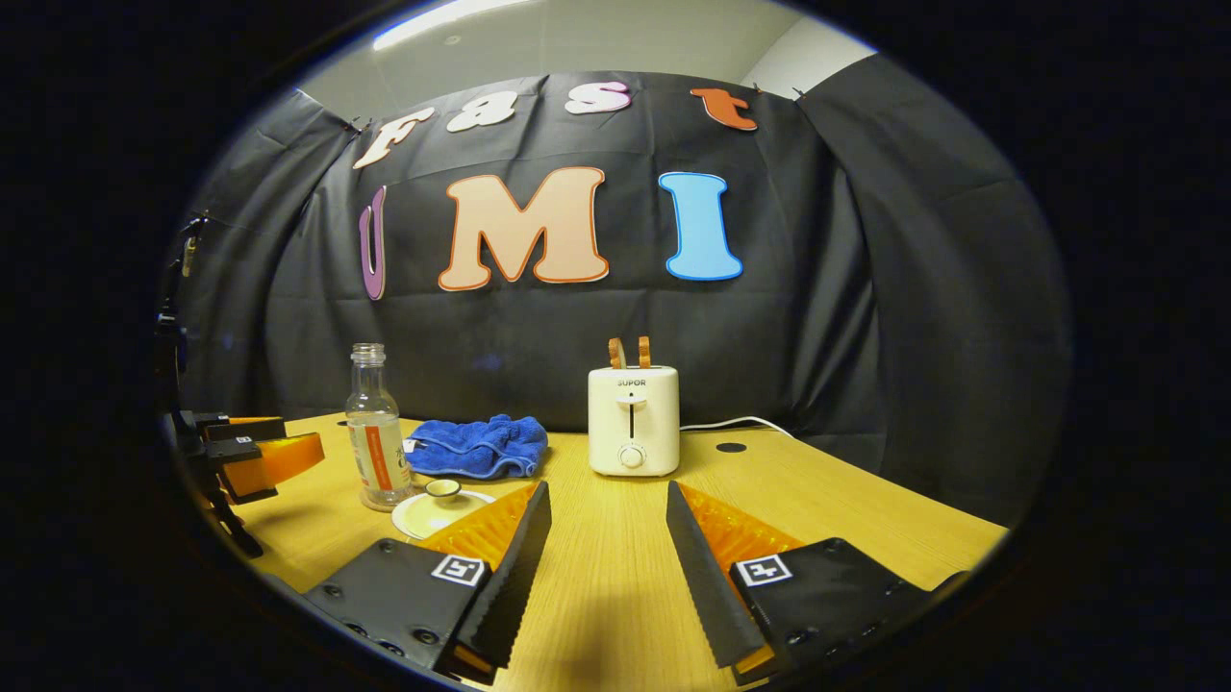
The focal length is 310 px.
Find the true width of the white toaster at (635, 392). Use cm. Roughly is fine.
approximately 13 cm
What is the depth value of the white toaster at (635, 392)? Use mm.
approximately 413 mm
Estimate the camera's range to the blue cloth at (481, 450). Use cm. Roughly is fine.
approximately 40 cm
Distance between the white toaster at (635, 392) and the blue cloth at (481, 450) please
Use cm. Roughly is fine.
approximately 24 cm
